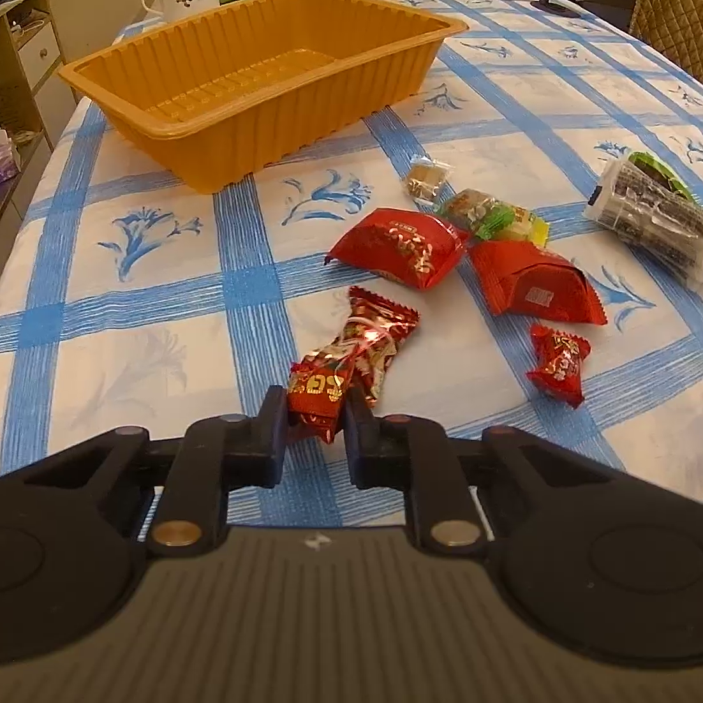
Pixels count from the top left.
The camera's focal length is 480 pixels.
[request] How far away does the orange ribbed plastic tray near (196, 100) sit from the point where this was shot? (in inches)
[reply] About 15.5 in.
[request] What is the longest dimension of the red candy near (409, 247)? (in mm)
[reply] About 54 mm.
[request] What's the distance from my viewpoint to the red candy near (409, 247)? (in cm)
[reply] About 21.3 cm.
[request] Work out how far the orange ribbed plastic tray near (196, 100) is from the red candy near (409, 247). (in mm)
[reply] About 276 mm.
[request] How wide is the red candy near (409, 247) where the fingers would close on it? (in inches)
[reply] About 1.3 in.
